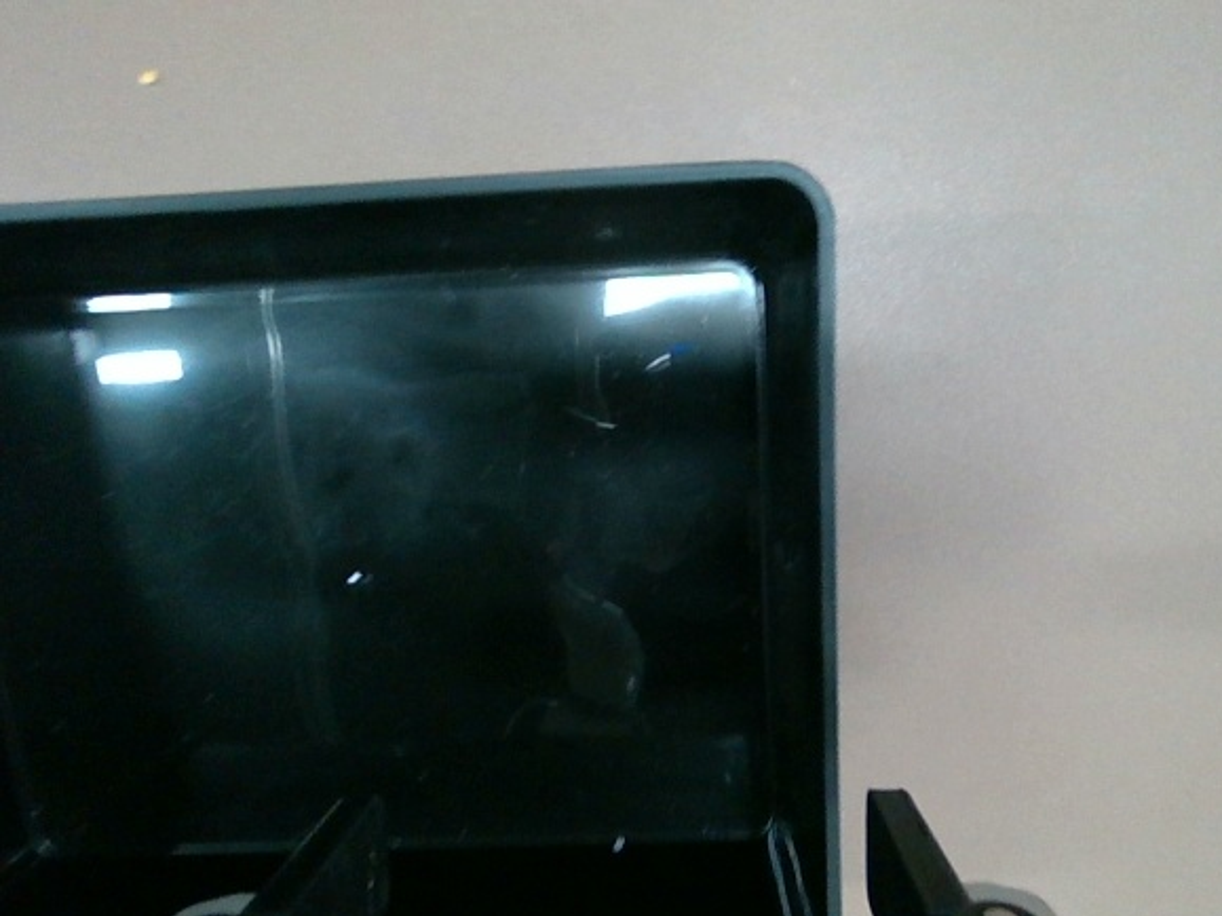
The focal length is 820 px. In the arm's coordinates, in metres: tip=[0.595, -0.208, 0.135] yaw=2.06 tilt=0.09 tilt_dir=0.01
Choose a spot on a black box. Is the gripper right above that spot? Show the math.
Black box: at (414, 494)
Going straight down, the gripper lands at: (664, 591)
Gap right in the picture ≈ -0.092 m
Gap up in the picture ≈ 0.038 m
Picture right, in the arm's axes = (cos(yaw), sin(yaw)) = (cos(2.06), sin(2.06)) = (-0.470, 0.883)
Picture up, in the arm's axes = (-sin(yaw), cos(yaw)) = (-0.883, -0.470)
Move = gap right · picture right + gap up · picture up = -0.092 · (-0.470, 0.883) + 0.038 · (-0.883, -0.470) = (0.010, -0.099) m
Goal = tip + move = (0.595, -0.208) + (0.010, -0.099) = (0.605, -0.307) m
Length of the move = √(0.010² + (-0.099)²) = 0.100 m
Lined up (within 0.02 m)? 0.100 ≥ 0.02, so no
